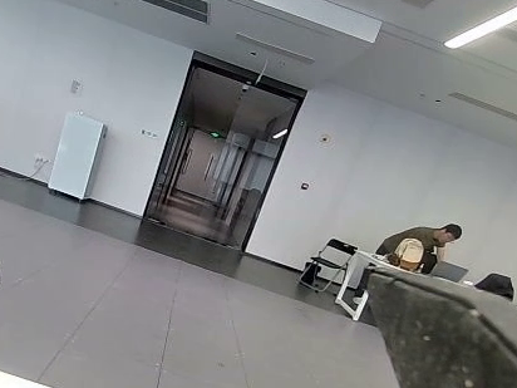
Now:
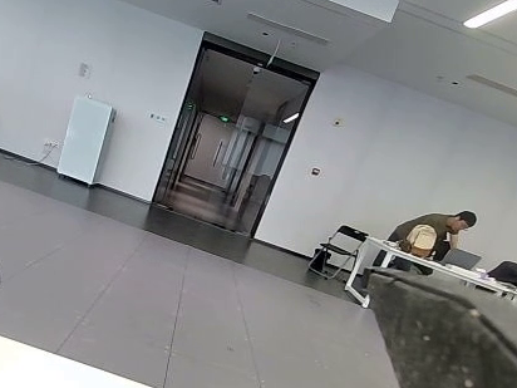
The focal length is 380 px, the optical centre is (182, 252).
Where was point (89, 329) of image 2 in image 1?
[79, 347]
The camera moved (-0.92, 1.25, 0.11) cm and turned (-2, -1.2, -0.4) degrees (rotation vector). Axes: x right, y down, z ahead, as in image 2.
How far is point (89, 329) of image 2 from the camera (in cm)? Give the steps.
Match in image 1: (79, 347)
Lens distortion: small
Corrected for the turn = (79, 347) rotated by (2, 1.2, 0.4) degrees = (88, 332)
Shift in y = 332 - 329 = 3 px, too small to triangulate
Depth by eye ≈ 194.2 cm
